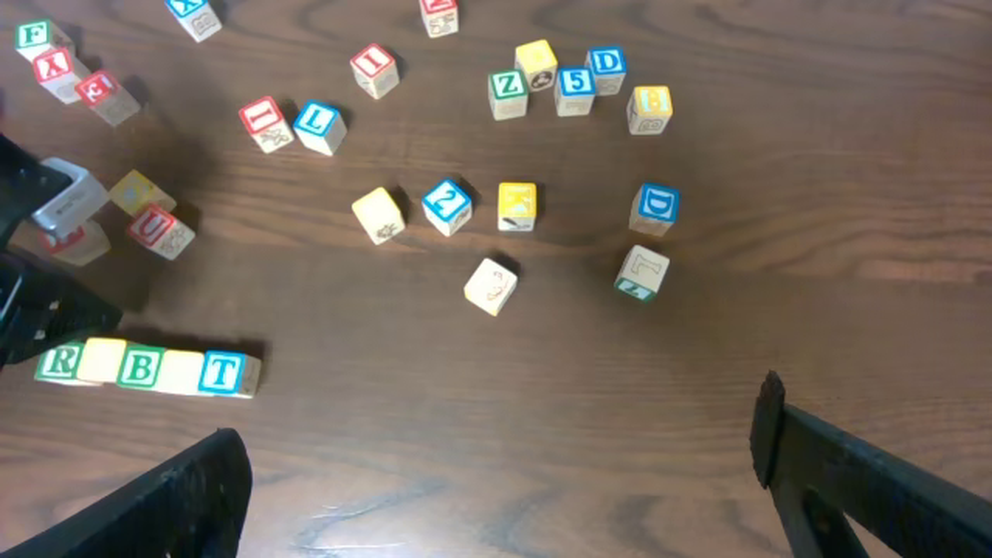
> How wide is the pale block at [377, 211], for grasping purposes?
3.1 cm, roughly.
